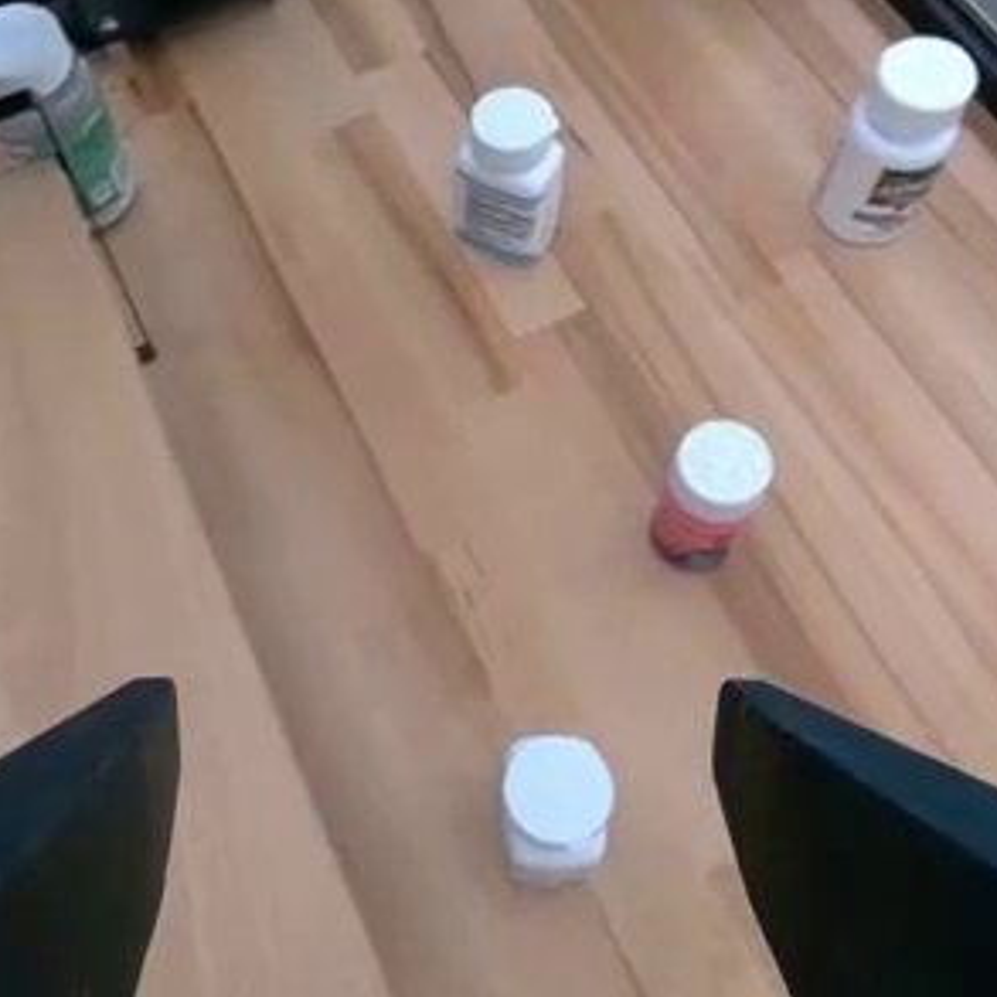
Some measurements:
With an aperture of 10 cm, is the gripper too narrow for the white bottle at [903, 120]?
no
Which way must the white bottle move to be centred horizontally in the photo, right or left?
left
